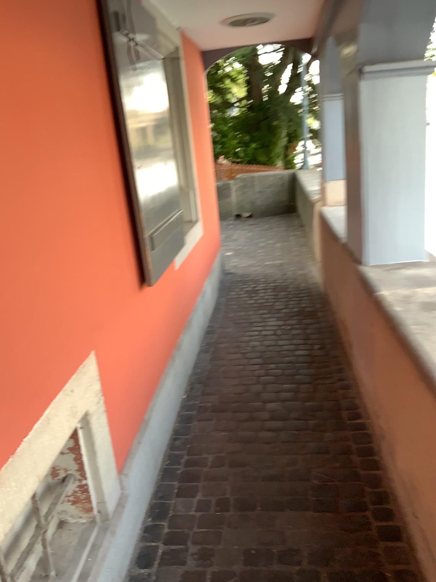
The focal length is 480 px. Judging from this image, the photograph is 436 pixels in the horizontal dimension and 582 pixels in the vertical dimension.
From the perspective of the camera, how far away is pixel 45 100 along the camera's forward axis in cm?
137

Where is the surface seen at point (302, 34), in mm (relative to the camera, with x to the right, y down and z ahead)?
(695, -2132, 4055)

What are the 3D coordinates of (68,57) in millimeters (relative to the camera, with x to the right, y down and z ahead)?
(-481, -741, 1547)

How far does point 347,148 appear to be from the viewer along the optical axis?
2.54 metres

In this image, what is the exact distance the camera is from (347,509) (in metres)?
1.88

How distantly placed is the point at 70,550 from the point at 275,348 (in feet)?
6.74

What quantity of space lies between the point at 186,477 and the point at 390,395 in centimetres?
95

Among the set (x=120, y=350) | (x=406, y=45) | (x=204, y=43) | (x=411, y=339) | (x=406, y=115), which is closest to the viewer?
(x=411, y=339)

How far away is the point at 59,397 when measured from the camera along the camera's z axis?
133cm

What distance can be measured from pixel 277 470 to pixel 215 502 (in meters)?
0.32

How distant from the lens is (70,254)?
4.80 ft

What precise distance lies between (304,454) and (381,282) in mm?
866

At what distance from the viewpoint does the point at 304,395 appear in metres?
2.70

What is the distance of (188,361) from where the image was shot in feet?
10.2

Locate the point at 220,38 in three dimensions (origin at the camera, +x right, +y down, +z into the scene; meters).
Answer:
(0.01, -2.07, 4.01)

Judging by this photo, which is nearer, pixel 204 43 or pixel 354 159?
pixel 354 159

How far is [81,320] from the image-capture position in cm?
152

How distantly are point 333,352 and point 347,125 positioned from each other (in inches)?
56.7

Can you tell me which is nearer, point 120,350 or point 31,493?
point 31,493

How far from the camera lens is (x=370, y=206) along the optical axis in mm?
2412

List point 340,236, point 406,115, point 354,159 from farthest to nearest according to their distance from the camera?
point 340,236 > point 354,159 > point 406,115

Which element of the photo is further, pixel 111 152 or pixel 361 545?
pixel 111 152

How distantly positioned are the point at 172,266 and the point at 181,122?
1.19 m
